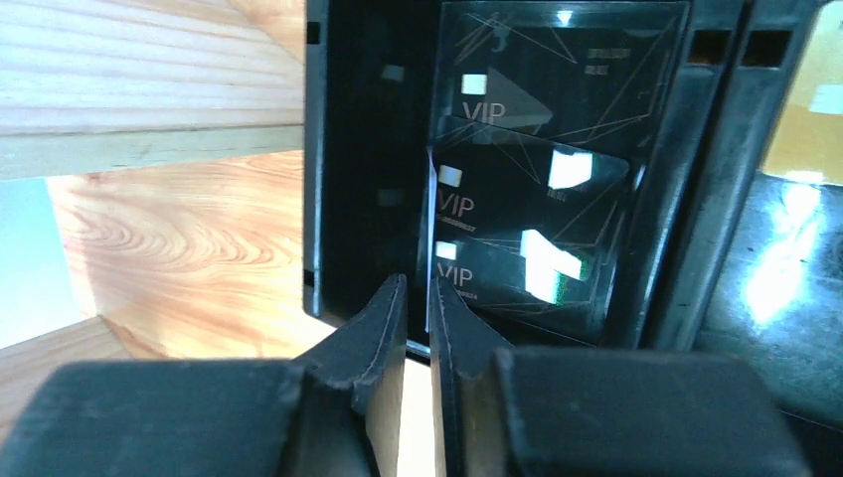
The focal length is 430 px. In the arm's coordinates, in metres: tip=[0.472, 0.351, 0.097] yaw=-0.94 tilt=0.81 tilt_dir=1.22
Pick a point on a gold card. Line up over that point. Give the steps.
Gold card: at (796, 119)
Spot straight below the gripper: (480, 244)
Error right in the picture ≈ 0.111 m
Error up in the picture ≈ 0.056 m
Picture right, in the arm's axes = (cos(yaw), sin(yaw)) = (cos(-0.94), sin(-0.94)) = (0.590, -0.808)
Picture up, in the arm's axes = (-sin(yaw), cos(yaw)) = (0.808, 0.590)
Move = error right × picture right + error up × picture up = 0.111 × (0.590, -0.808) + 0.056 × (0.808, 0.590) = (0.111, -0.057) m
New position = tip + move = (0.472, 0.351) + (0.111, -0.057) = (0.583, 0.294) m
Length of the move = √(0.111² + (-0.057)²) = 0.125 m
Lined up before moving (within 0.02 m)? 0.125 ≥ 0.02, so no
